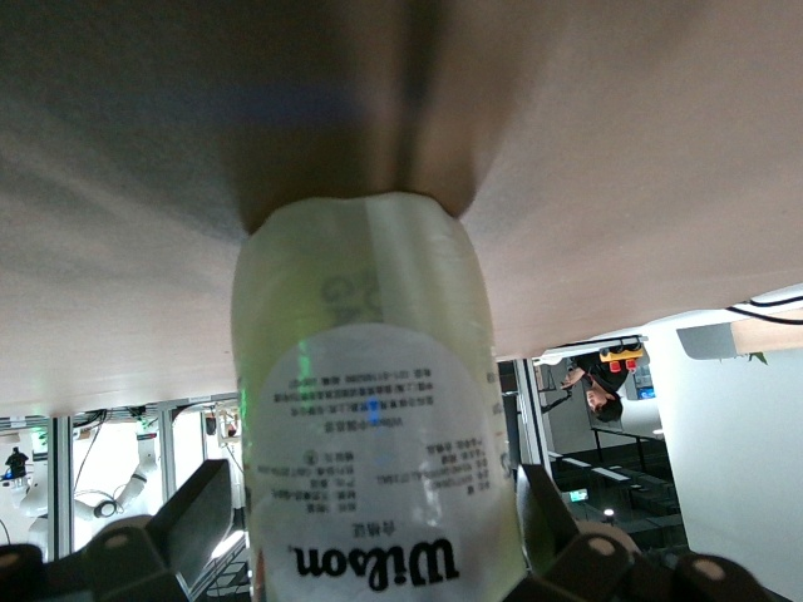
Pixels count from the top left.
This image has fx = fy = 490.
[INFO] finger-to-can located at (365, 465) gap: 2.8 in
